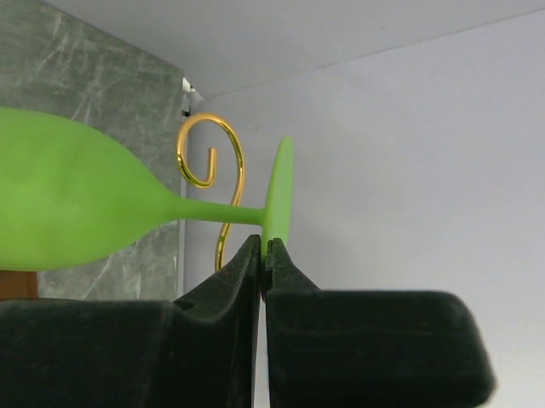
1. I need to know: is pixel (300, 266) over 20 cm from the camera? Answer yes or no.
Yes.
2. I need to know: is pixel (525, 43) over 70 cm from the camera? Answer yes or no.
No.
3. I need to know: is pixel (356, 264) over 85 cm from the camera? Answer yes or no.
No.
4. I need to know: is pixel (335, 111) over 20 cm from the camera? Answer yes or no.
Yes.
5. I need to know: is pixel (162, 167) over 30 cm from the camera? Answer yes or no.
Yes.
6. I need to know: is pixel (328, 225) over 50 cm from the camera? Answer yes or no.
No.
